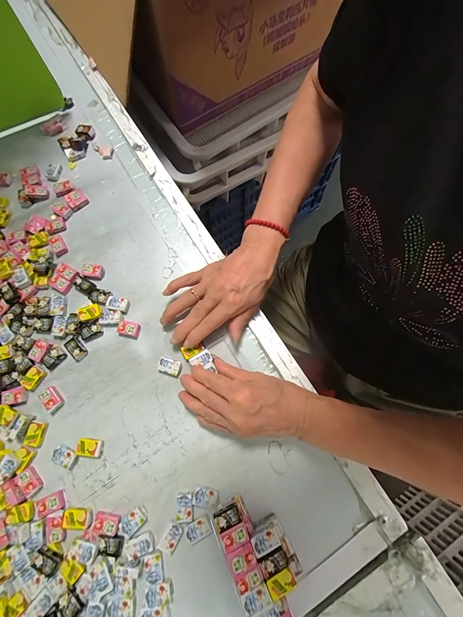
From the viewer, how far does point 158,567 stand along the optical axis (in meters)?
0.267

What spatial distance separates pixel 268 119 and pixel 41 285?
0.530m

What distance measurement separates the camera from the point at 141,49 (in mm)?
390

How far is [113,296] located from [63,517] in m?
0.246

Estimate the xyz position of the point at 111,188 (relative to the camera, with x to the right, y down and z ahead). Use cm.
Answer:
(-18.0, -18.0, 39.9)

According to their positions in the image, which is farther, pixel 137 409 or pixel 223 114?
pixel 223 114

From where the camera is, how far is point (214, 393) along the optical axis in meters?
0.278

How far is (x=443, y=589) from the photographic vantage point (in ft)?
0.862

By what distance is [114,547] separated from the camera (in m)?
0.273

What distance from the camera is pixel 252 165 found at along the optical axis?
0.611 metres

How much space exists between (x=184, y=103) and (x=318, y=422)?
0.589m

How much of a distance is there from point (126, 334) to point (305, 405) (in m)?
0.224

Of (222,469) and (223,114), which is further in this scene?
(223,114)

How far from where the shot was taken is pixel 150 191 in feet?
1.302

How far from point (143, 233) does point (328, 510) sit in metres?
0.403

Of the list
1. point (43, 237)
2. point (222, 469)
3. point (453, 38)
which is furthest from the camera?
point (43, 237)

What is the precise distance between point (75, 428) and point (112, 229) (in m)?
0.263

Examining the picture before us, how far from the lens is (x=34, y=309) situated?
34.2 centimetres

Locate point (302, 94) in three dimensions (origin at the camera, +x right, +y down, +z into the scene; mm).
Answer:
(84, -254, 314)

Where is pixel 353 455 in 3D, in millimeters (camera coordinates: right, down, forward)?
(112, 135, 244)

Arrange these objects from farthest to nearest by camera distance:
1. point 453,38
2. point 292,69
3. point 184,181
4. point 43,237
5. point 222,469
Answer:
point 292,69, point 184,181, point 43,237, point 222,469, point 453,38

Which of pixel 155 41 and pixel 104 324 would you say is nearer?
pixel 104 324

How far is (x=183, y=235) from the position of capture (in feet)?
1.224
